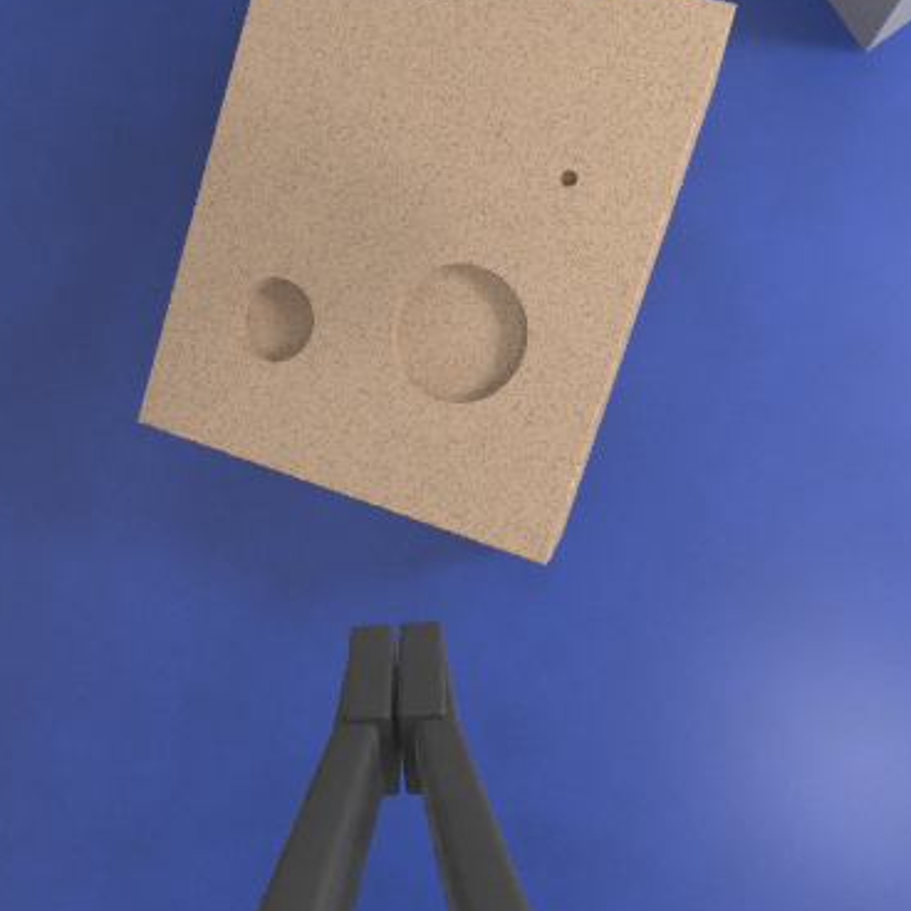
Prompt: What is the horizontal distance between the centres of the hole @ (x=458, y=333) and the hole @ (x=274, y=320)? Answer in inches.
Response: 2.7in

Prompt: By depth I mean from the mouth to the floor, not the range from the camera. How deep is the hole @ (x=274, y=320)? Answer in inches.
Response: 0.4in

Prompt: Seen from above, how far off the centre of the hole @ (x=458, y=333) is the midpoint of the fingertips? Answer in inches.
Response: 2.8in

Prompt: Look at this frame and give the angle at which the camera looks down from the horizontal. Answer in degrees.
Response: 79°

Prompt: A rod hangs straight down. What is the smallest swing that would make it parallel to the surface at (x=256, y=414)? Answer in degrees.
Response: 90°

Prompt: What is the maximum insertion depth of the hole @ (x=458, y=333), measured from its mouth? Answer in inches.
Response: 0.3in

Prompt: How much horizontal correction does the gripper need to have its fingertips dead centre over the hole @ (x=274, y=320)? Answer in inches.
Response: 4.6in

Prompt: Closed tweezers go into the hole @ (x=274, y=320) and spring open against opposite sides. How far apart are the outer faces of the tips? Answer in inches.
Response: 1.2in

